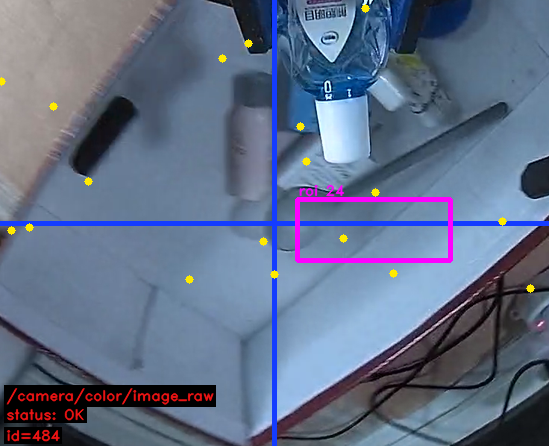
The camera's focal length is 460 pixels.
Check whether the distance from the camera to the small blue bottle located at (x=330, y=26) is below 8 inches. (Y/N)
Y
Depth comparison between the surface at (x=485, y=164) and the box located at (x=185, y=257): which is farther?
the box located at (x=185, y=257)
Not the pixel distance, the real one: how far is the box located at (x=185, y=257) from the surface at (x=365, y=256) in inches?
approximately 4.7 inches
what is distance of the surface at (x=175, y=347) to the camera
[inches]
approximately 11.6 inches
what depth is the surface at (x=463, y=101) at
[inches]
approximately 9.9 inches
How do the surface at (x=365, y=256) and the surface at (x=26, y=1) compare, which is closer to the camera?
the surface at (x=26, y=1)
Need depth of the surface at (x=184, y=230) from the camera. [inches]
approximately 11.6 inches
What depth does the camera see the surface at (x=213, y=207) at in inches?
approximately 11.3 inches
